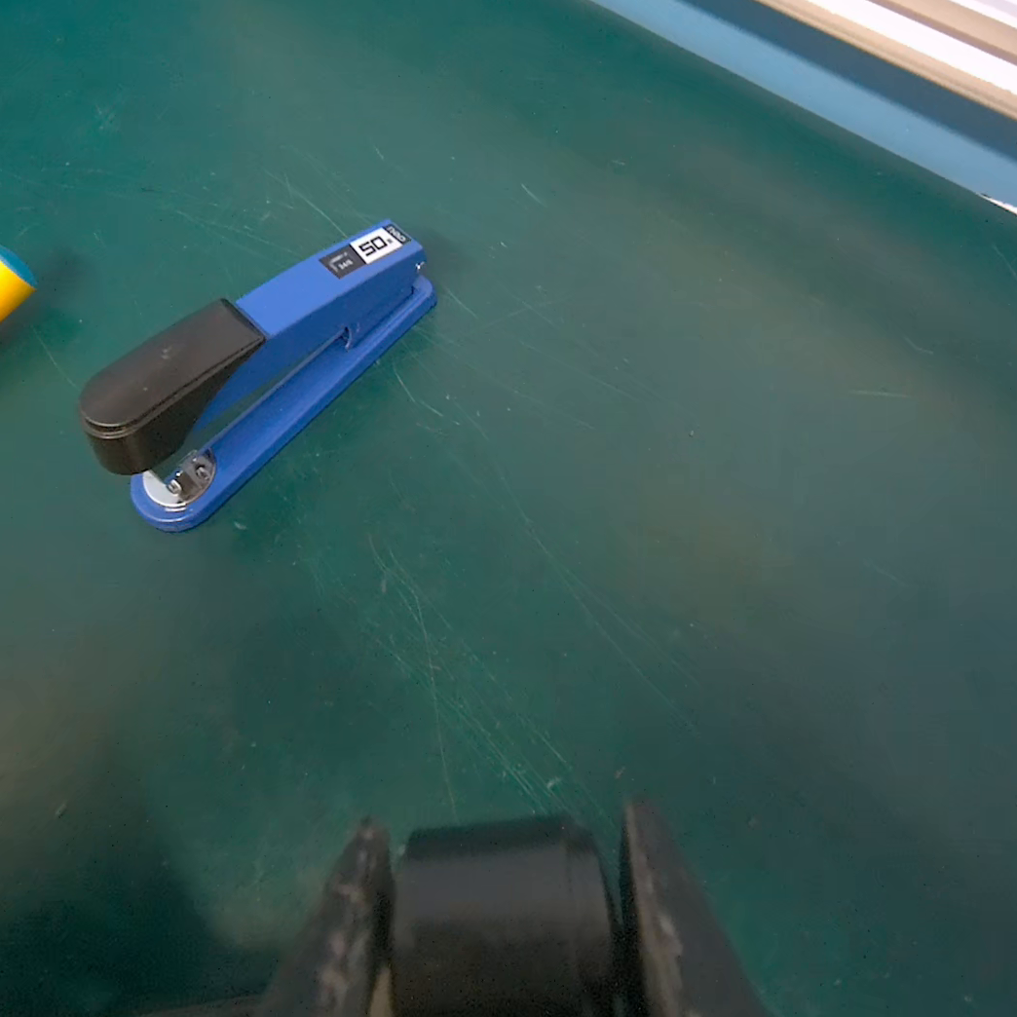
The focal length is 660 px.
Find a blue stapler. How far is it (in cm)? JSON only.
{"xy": [238, 374], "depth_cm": 23.4}
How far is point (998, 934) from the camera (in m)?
0.204
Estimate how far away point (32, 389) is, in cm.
29.1
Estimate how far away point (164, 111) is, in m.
0.361
